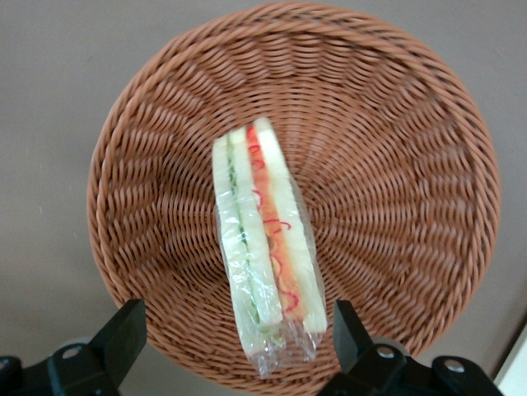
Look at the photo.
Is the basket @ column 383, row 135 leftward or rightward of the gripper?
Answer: right
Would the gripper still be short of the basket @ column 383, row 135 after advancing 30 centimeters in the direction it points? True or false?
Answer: false
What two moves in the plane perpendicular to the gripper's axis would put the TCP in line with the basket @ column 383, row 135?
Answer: right: 10.6 centimeters and up: 8.9 centimeters
